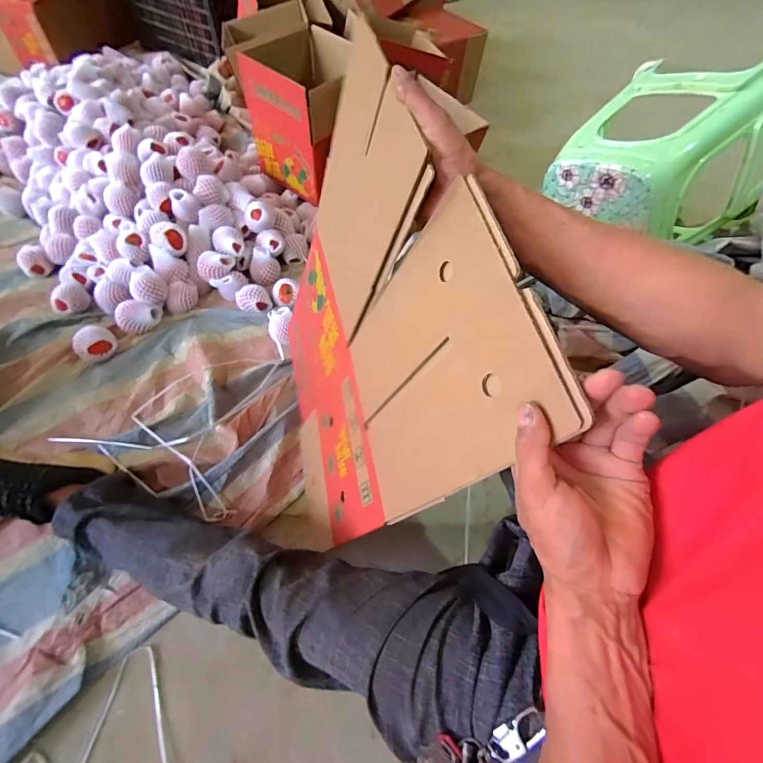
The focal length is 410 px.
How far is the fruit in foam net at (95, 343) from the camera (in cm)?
88.2
